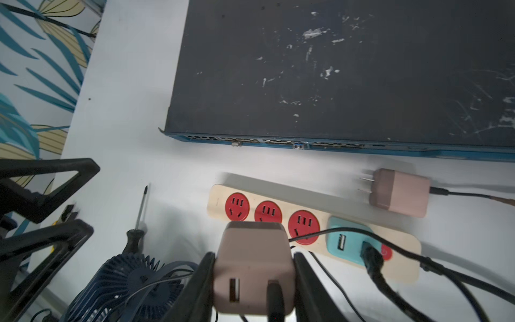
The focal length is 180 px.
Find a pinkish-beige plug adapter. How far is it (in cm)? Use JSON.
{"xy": [399, 190], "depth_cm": 19.1}
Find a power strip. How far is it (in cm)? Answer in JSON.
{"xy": [231, 202], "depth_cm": 25.3}
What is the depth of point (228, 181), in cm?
29.3
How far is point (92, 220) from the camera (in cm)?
39.0
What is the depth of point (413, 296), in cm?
19.5
